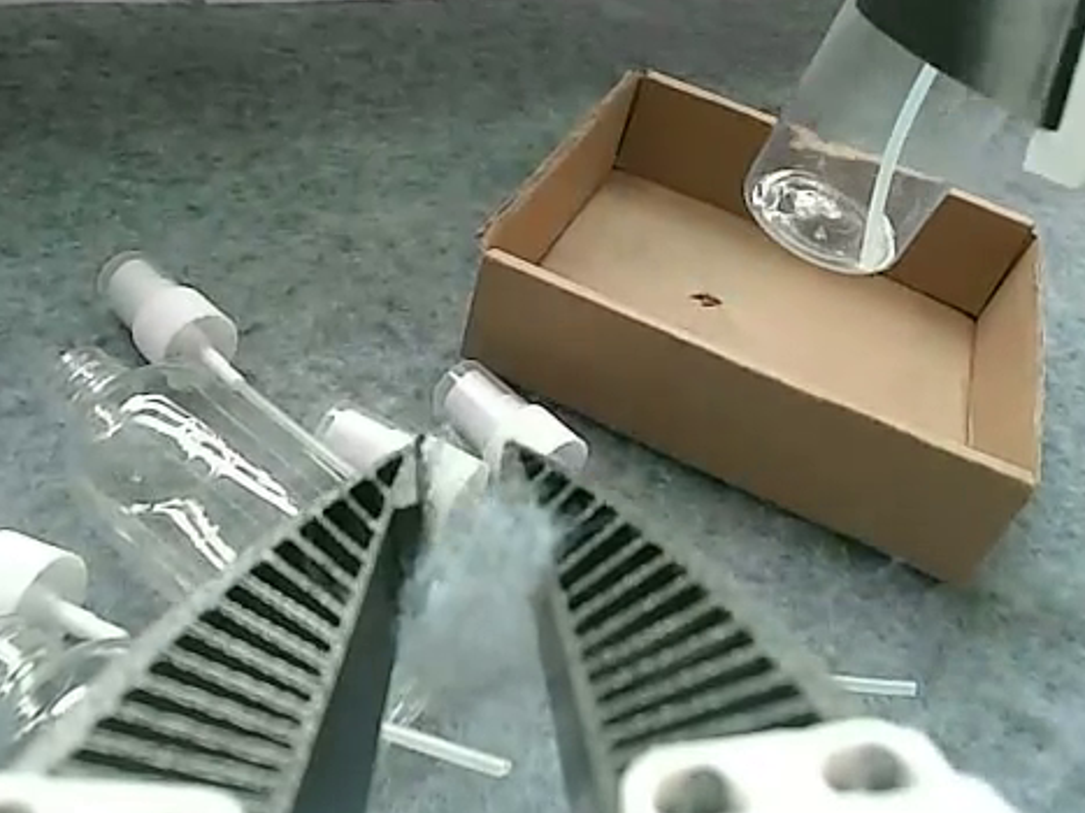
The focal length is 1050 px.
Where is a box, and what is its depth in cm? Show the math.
Pixel: (716, 396)
Edges: (521, 190), (1042, 425)
Size in the image = sqrt((1042 - 521)**2 + (425 - 190)**2) = 572 px
Actual size ~ 15.7 cm
Distance = focal length * actual size / size in the image = 1050 * 15.7 / 572 = 28.8 cm
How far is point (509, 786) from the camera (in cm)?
21.2
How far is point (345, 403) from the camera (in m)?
0.287
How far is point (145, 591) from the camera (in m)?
0.228
